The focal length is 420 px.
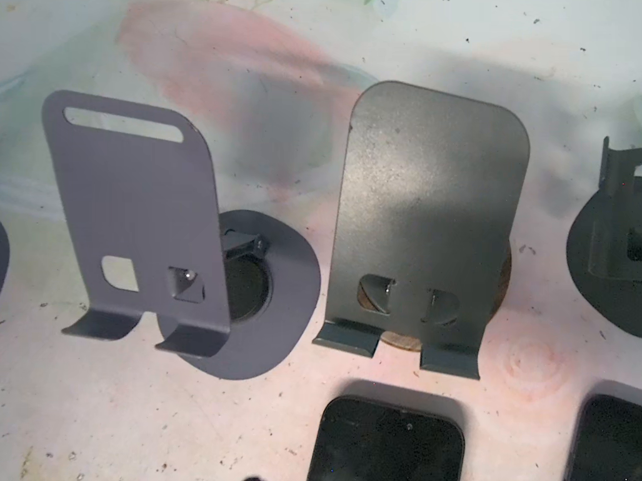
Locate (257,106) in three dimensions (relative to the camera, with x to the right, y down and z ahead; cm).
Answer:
(-3.4, -7.5, 28.0)

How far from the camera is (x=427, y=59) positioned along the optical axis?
0.26m

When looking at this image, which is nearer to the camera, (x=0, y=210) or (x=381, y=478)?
(x=381, y=478)

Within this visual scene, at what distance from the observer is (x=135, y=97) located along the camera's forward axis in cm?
30.2

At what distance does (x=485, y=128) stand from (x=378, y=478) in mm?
158

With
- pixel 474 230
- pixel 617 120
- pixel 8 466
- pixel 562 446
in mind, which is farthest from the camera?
pixel 8 466

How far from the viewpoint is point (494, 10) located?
0.846ft

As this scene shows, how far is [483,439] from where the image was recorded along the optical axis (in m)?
0.20

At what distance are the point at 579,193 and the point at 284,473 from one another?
211 mm

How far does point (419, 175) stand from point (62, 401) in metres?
0.22

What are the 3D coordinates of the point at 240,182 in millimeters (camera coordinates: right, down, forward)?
(-42, -31, 269)

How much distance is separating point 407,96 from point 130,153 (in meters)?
0.10

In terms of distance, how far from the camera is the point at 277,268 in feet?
0.82

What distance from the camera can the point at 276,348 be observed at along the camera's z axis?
0.779 feet

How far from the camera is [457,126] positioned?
0.490 feet

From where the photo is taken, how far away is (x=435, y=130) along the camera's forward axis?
152 millimetres

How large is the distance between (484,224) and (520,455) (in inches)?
4.63

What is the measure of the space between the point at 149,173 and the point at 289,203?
0.323 feet

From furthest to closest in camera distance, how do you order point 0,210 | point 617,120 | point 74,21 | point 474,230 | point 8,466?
point 74,21 > point 0,210 > point 8,466 > point 617,120 > point 474,230

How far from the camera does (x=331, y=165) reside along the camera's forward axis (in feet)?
0.84

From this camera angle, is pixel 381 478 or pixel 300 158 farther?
pixel 300 158

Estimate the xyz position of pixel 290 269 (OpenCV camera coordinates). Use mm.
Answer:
(-13, 16, 246)

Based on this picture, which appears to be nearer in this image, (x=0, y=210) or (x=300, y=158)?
(x=300, y=158)
